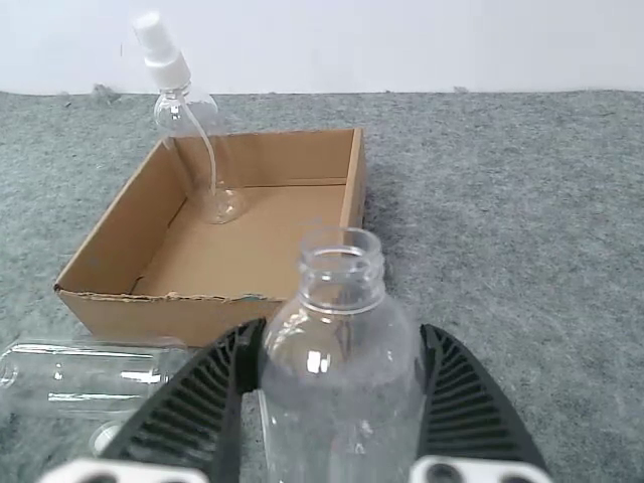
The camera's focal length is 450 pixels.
the spot at [547, 294] z-depth (inches)	10.2
the spot at [492, 185] z-depth (inches)	13.0
the spot at [376, 162] z-depth (inches)	14.6
the spot at [75, 259] z-depth (inches)	10.1
the spot at [18, 422] z-depth (inches)	9.6
